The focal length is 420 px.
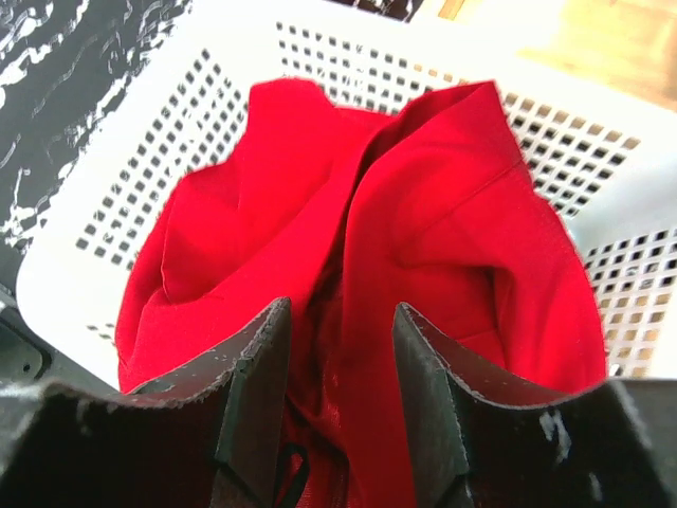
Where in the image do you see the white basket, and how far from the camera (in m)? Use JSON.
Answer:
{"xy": [212, 116], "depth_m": 0.316}

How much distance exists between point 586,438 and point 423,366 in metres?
0.06

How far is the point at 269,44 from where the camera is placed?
30.5cm

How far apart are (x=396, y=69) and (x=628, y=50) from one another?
0.740ft

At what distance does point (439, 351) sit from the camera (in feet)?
0.31

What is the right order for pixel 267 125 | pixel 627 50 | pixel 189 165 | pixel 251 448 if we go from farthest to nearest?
pixel 627 50 → pixel 189 165 → pixel 267 125 → pixel 251 448

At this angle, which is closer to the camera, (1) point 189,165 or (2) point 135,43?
(1) point 189,165

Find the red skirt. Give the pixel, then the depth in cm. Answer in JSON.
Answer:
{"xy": [423, 233], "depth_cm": 18.4}

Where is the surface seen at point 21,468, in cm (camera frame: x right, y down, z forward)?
(-2.5, 1.7, 3.3)

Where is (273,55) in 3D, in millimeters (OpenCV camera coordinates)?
(-52, -154, 312)

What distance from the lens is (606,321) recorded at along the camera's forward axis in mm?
245

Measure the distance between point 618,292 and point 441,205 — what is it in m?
0.15

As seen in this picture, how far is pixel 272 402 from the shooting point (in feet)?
0.38

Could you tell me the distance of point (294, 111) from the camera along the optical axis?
26.3 centimetres

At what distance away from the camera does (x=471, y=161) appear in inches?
7.02

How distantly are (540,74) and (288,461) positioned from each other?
245 millimetres

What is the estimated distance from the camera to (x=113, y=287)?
28.5cm

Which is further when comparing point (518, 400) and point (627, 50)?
point (627, 50)

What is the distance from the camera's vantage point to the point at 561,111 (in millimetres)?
249
